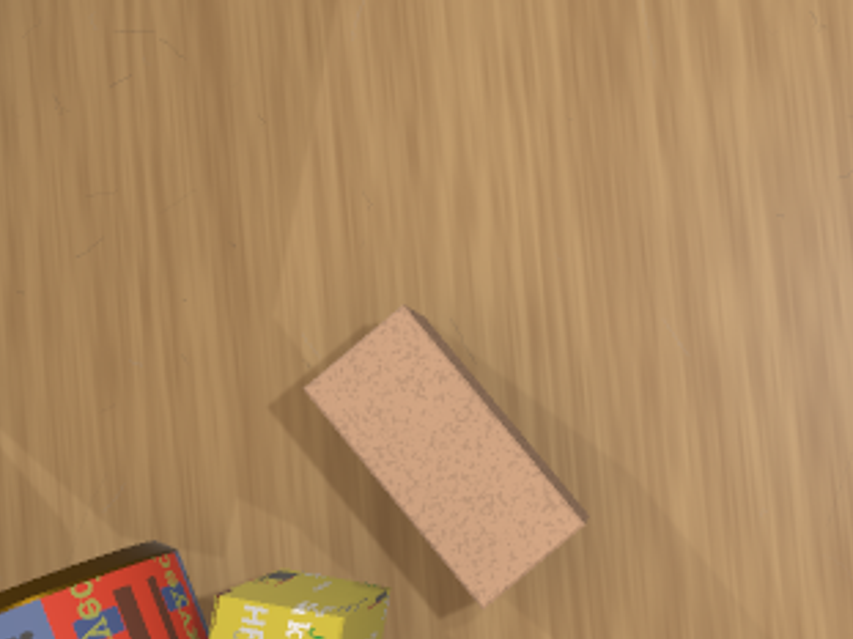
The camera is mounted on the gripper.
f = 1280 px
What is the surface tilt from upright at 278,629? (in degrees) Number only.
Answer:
90
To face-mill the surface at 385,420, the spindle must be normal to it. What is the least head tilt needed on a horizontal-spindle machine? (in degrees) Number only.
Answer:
90
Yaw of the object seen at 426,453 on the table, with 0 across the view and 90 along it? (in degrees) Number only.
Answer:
51
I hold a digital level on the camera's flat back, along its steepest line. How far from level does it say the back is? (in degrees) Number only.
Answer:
10
